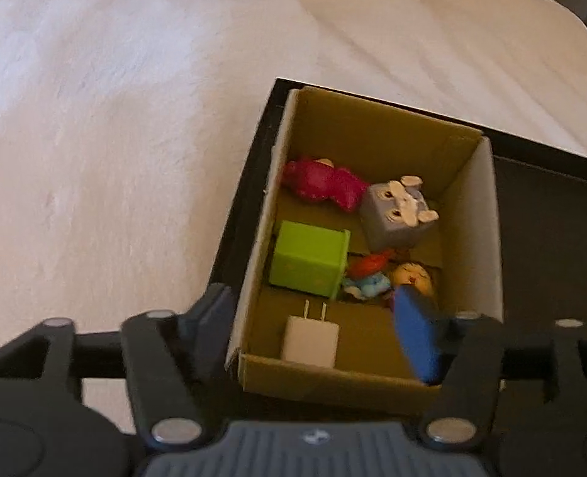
Is it the case that point (163, 274) lies farther from the camera than point (185, 130)? (Y/N)
Answer: N
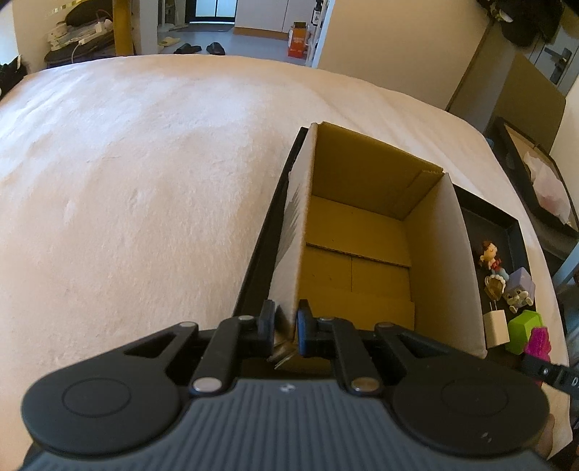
Is it the case that point (346, 236) lies farther from the camera than point (469, 53)? (Y/N)
Answer: N
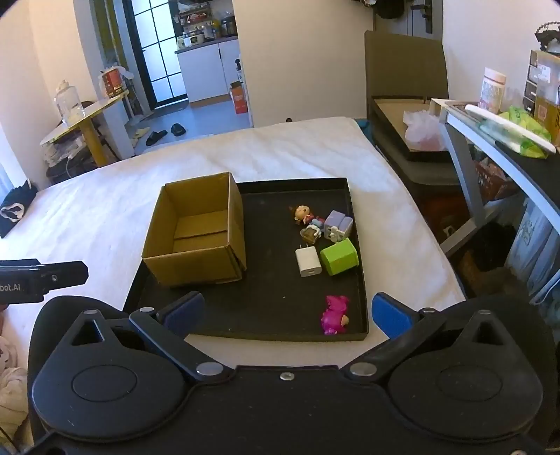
Is it the case that point (184, 111) lies farther from the camera than point (287, 393)? (Y/N)
Answer: Y
